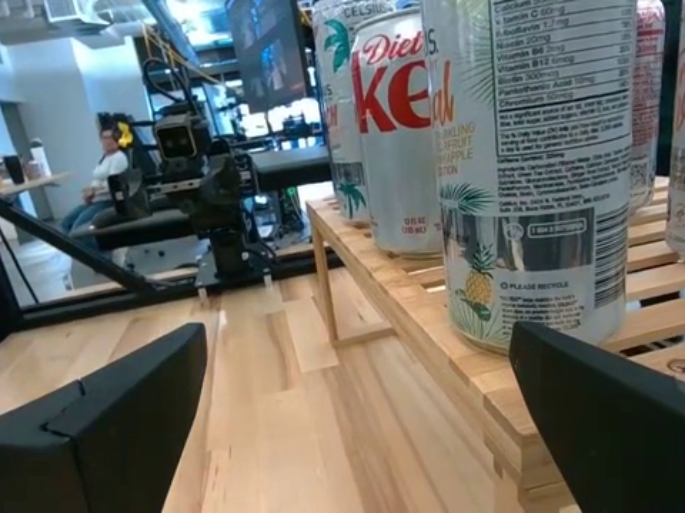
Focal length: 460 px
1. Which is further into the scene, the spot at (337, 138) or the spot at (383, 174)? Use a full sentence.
Of the spot at (337, 138) and the spot at (383, 174), the one sitting further away is the spot at (337, 138).
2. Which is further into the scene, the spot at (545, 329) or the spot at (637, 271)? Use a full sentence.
Of the spot at (545, 329) and the spot at (637, 271), the one sitting further away is the spot at (637, 271).
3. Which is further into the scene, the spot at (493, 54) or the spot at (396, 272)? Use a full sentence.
Of the spot at (493, 54) and the spot at (396, 272), the one sitting further away is the spot at (396, 272).
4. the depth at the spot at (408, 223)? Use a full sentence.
Relative to the camera, the spot at (408, 223) sits at a depth of 0.245 m.
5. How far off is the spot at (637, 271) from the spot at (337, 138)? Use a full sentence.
The spot at (637, 271) lies at a distance from the spot at (337, 138) of about 0.202 m.
